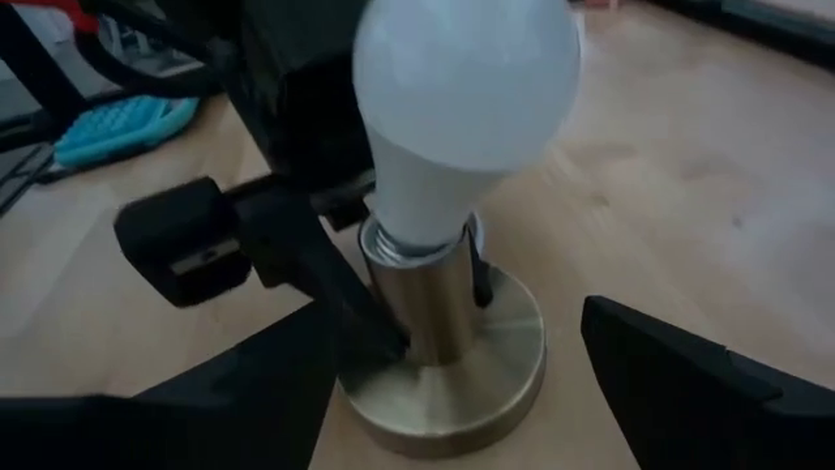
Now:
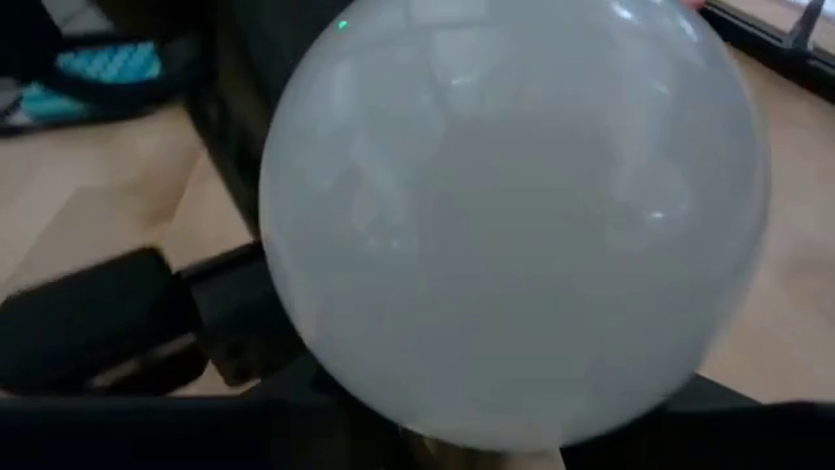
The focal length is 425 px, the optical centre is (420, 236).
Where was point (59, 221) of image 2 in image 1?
[92, 235]
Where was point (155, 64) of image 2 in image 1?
[160, 108]
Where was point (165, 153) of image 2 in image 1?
[172, 174]
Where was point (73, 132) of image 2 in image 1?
[99, 171]
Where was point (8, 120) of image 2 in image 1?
[46, 169]
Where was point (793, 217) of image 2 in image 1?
[689, 139]
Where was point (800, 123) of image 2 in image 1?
[705, 66]
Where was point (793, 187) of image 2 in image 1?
[692, 116]
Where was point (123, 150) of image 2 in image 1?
[138, 178]
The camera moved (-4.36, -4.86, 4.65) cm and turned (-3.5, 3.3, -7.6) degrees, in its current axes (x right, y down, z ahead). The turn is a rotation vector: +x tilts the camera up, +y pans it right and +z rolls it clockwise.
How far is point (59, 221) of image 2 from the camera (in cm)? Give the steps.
In image 1: (92, 235)
Lens distortion: small
Corrected for the turn = (92, 235) rotated by (3.5, -3.3, 7.6) degrees = (54, 161)
Disparity in y = 161 - 221 = -60 px
Pixels from centre = 161 - 236 = -75 px
Depth = (focal length * move down - pixels from centre * move ahead) / disparity = (425 * (-4.86) - (-75) * 4.65) / (-60) = (-2065.5 - (-348.75)) / (-60) = -1716.75 / (-60) = 28.6 cm
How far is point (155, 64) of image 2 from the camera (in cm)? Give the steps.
In image 1: (160, 108)
Lens distortion: small
Corrected for the turn = (160, 108) rotated by (3.5, -3.3, 7.6) degrees = (141, 36)
Disparity in y = 36 - 64 = -28 px
Pixels from centre = 36 - 236 = -200 px
Depth = (focal length * move down - pixels from centre * move ahead) / disparity = (425 * (-4.86) - (-200) * 4.65) / (-28) = (-2065.5 - (-930)) / (-28) = -1135.5 / (-28) = 40.6 cm
